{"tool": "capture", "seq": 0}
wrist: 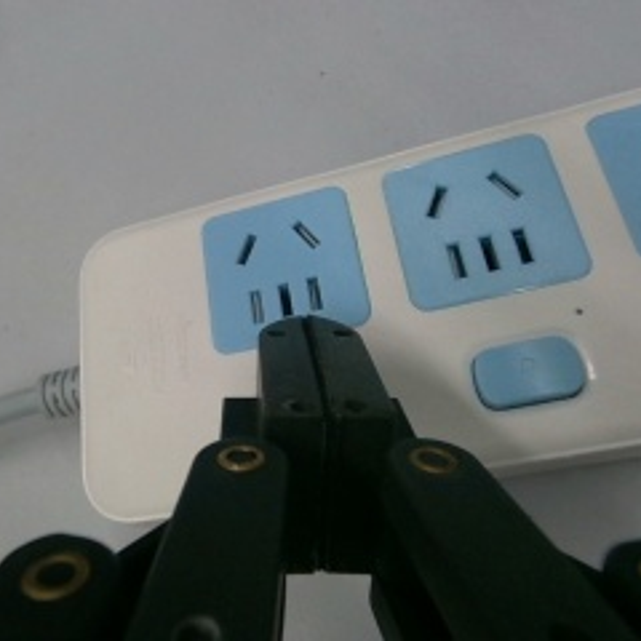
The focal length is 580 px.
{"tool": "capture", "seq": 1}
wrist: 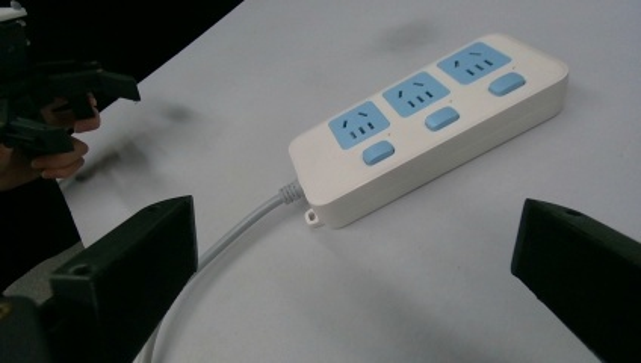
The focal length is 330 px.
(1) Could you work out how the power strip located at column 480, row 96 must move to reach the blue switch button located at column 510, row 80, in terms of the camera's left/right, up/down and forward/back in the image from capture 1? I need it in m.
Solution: 0.015 m to the right, 0.008 m up, 0.005 m back
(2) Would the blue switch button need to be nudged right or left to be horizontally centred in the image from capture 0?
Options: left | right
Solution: left
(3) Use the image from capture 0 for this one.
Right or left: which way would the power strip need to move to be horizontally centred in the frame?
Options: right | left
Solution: left
